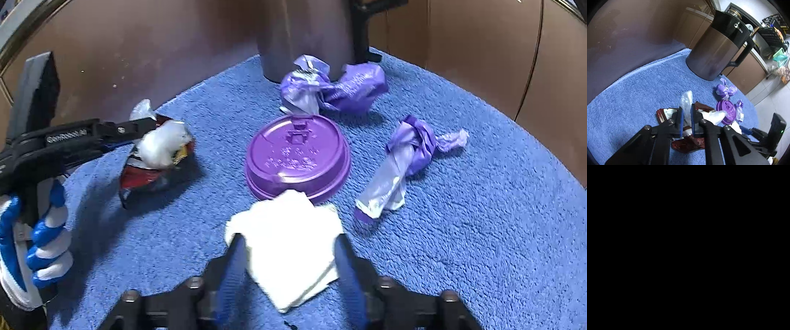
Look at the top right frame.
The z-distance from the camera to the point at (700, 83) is 25 cm.
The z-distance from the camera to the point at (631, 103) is 12 cm.
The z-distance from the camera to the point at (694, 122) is 8 cm.
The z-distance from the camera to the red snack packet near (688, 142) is 10 cm.
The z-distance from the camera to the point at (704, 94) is 22 cm.
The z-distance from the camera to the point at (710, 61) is 23 cm.
